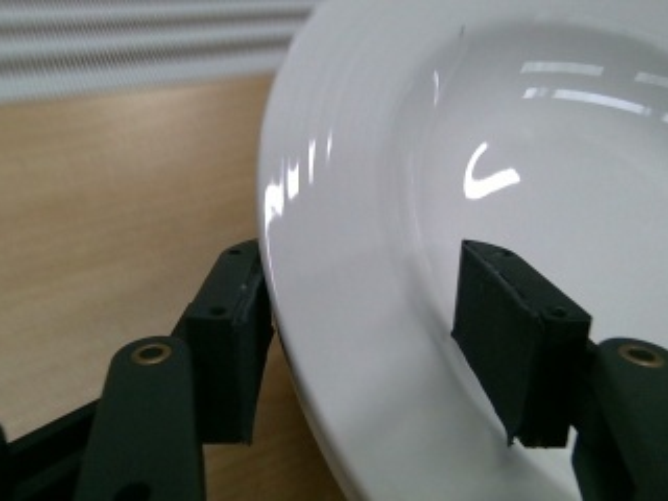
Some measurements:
[request] Distance of pixel (x=527, y=138) from camera < 80 mm?
[reply] No
[request] What's the distance to pixel (x=228, y=209) from the camera position? (Unit: mm) Roughly is fine. Answer in a sentence.
[reply] It's about 148 mm away.
[request] Give the 3D distance separating pixel (x=226, y=335) and pixel (x=228, y=209). (Unit: mm) Roughly is fine. Tell me briefly.
[reply] Somewhere around 86 mm.
[request] Between pixel (x=159, y=153) and pixel (x=328, y=232), which is further from where the shot was taken? Tell me briefly.
[reply] Pixel (x=159, y=153), by depth.
